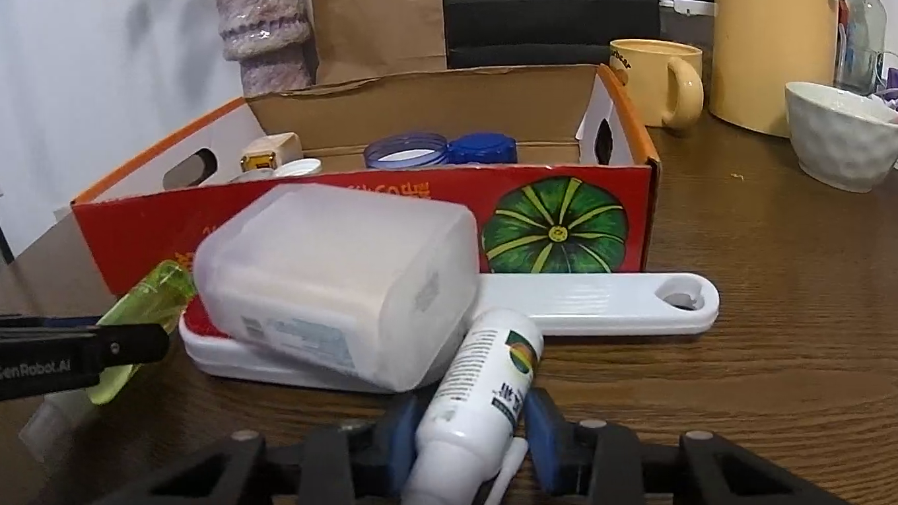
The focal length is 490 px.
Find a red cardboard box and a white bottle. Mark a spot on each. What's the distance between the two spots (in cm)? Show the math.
Red cardboard box: at (575, 203), depth: about 18.6 cm
White bottle: at (469, 424), depth: about 12.4 cm
Offset in the image plane: about 7.9 cm
Depth offset = 18.6 - 12.4 = 6.2 cm
Total distance = sqrt(offset in the image plane^2 + depth offset^2) = sqrt(7.9^2 + 6.2^2) = 10.0 cm
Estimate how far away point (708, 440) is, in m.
0.084
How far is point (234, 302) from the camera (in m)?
0.146
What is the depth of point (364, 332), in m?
0.131
